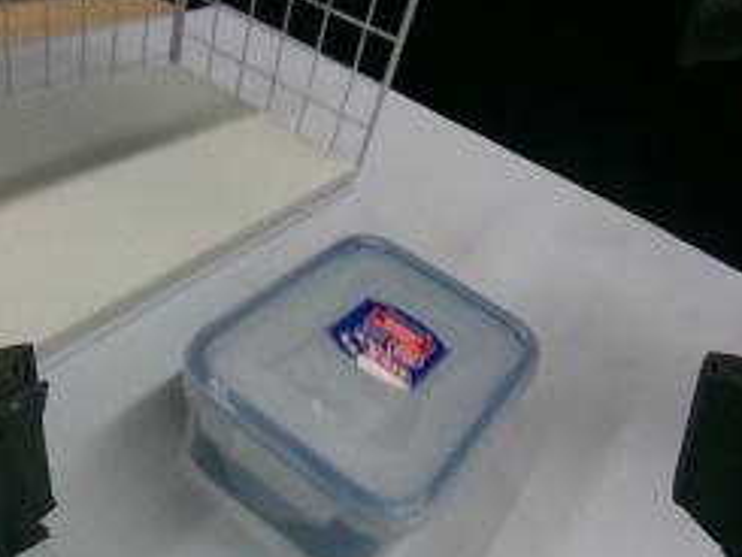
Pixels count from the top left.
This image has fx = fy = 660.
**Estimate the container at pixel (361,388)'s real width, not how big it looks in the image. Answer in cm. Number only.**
9.3

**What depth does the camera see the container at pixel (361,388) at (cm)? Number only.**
21.0

